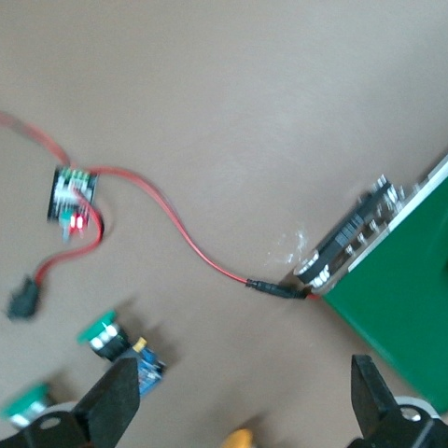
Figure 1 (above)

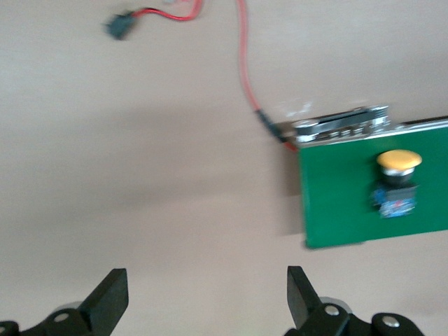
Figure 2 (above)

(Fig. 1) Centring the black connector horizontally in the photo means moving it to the right.
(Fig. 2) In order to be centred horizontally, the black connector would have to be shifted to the right.
